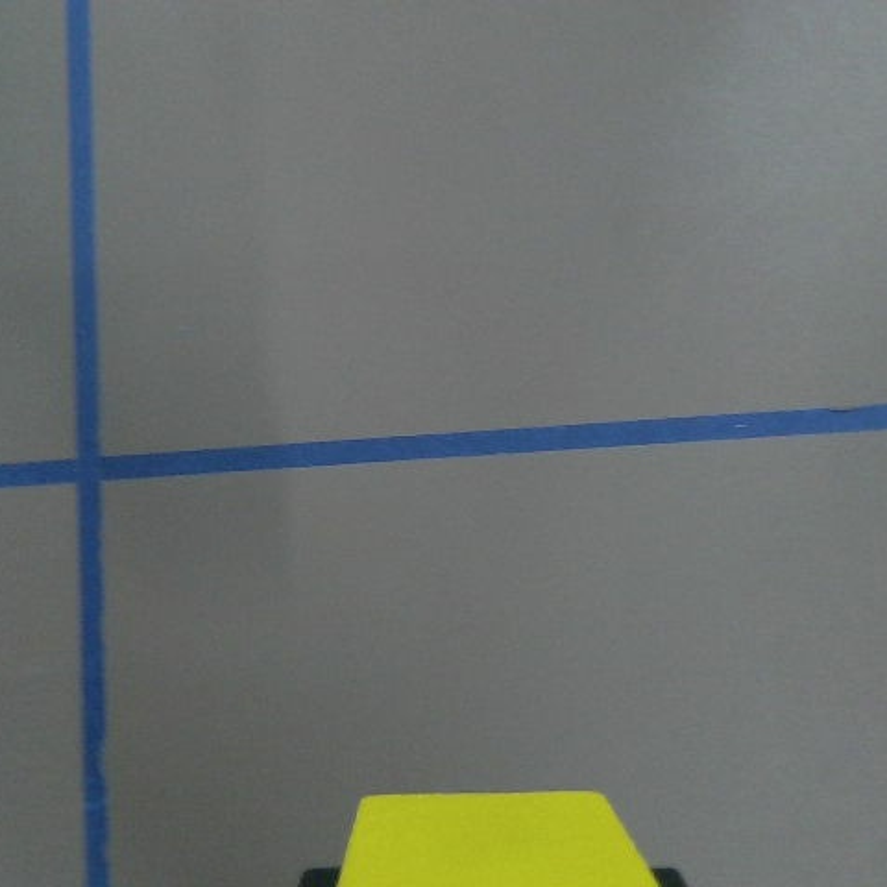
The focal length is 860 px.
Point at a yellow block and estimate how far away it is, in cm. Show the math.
Pixel: (544, 839)
Edges: (350, 838), (631, 838)
Span in the image = 631 - 350 = 281 px
True span ≈ 4.8 cm
Distance from the camera = focal length · true span / span in the image = 860 · 4.8 / 281 = 14.7 cm
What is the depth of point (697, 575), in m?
0.340
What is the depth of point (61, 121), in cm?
35.9
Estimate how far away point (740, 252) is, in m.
0.343
